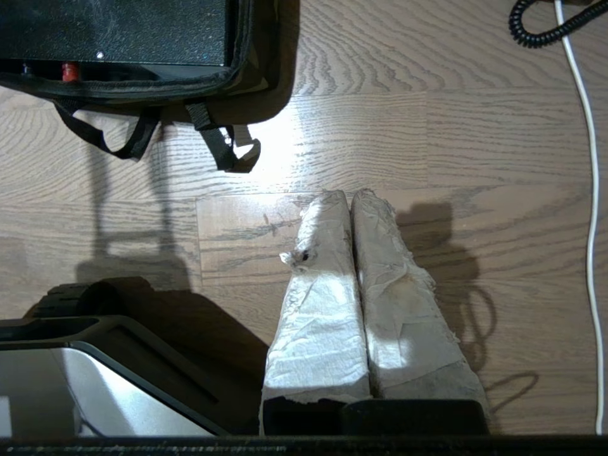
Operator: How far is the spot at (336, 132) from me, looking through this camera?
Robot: 0.570 meters
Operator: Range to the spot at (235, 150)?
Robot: 0.581 meters
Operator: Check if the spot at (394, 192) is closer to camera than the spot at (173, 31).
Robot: no
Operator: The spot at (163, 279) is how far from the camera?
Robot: 0.612 meters
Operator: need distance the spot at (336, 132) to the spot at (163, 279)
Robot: 0.333 meters
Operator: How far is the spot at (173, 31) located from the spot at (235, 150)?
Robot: 0.190 meters
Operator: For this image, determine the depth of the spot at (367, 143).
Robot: 0.570 meters
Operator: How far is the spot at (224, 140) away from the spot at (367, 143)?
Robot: 0.200 meters
